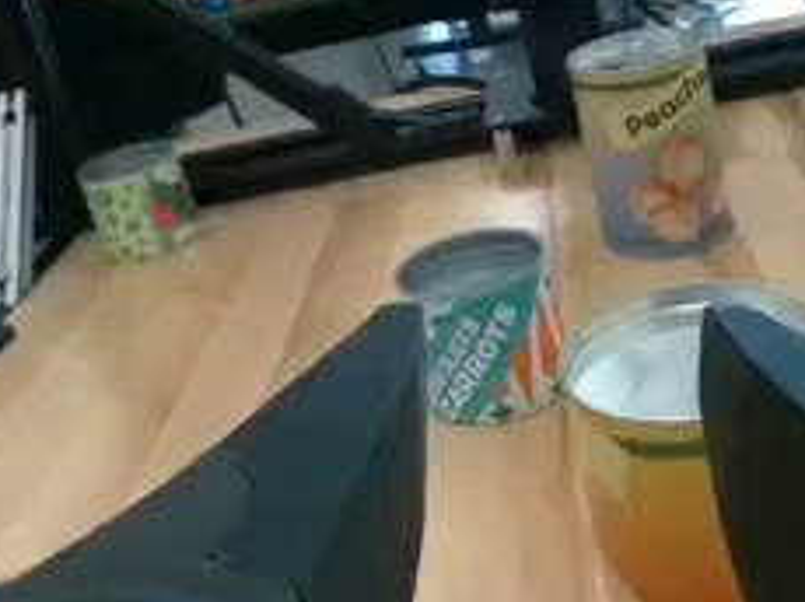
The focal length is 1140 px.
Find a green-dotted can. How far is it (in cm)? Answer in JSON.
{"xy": [134, 180], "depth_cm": 70.1}
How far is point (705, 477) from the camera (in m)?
0.262
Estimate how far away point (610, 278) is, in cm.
54.9
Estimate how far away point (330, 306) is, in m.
0.588
